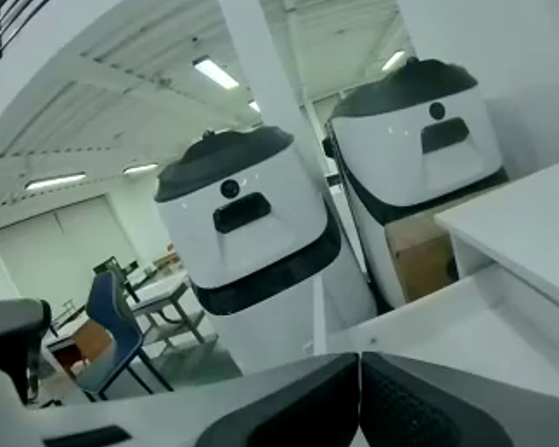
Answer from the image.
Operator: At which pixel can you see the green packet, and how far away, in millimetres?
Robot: no green packet in this image
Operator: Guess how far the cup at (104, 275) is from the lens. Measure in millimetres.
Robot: cup not visible
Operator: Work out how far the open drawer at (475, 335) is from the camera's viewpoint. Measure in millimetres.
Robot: 322 mm
